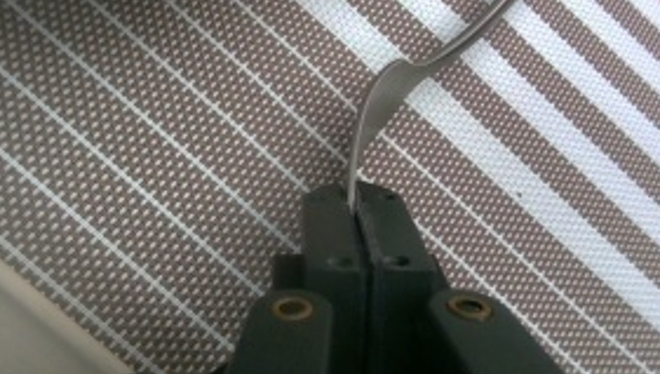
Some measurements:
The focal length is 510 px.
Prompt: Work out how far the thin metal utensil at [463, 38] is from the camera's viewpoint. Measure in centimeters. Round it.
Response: 14 cm.

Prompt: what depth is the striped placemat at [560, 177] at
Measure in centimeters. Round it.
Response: 15 cm.

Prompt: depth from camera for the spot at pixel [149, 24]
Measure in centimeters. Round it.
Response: 12 cm.

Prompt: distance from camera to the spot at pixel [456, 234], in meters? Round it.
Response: 0.13 m.

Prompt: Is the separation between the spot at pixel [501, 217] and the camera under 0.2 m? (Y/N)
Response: Y.

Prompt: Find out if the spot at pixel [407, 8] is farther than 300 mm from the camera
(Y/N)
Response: N.

